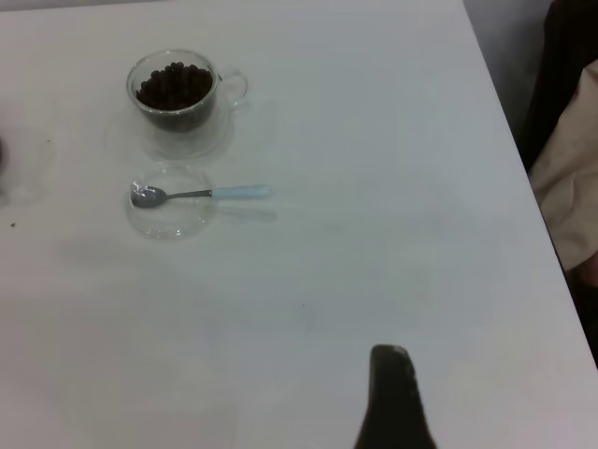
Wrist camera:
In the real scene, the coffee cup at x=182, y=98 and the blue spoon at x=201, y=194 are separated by 95 millimeters, point to point.
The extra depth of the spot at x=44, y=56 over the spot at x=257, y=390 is 211 millimeters.
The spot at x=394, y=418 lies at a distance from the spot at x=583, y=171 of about 792 millimeters.
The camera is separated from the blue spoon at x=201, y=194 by 568 millimeters.
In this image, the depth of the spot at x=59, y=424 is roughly 456 millimeters.
